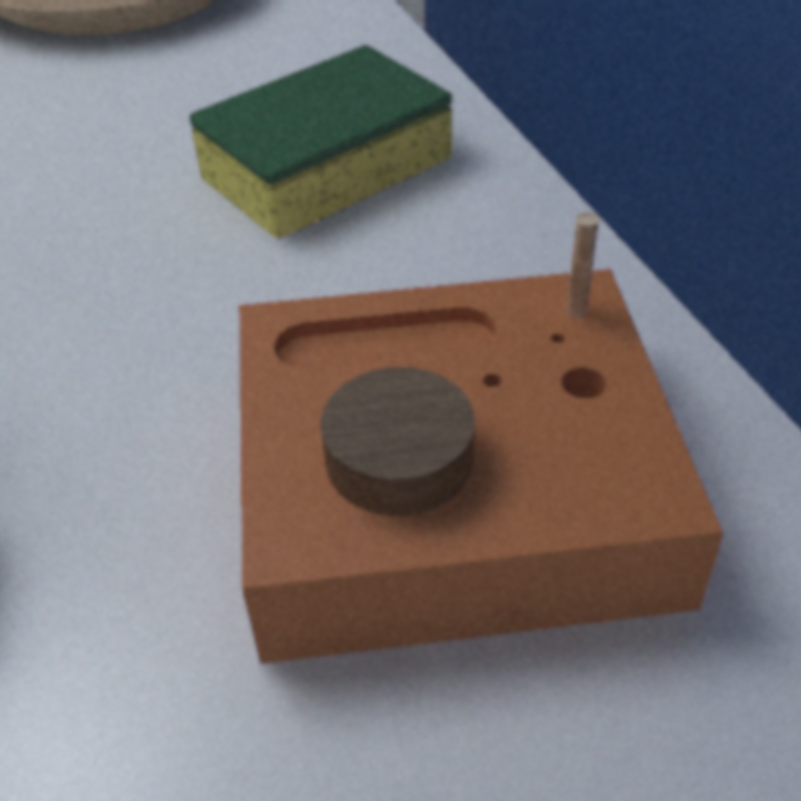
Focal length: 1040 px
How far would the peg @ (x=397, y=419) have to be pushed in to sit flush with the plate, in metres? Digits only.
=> 0.016
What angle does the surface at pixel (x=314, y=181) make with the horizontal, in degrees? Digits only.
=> 88
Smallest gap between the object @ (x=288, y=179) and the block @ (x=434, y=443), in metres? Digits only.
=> 0.085
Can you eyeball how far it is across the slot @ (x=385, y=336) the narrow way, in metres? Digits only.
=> 0.023
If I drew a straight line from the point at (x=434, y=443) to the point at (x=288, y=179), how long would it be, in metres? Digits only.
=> 0.184
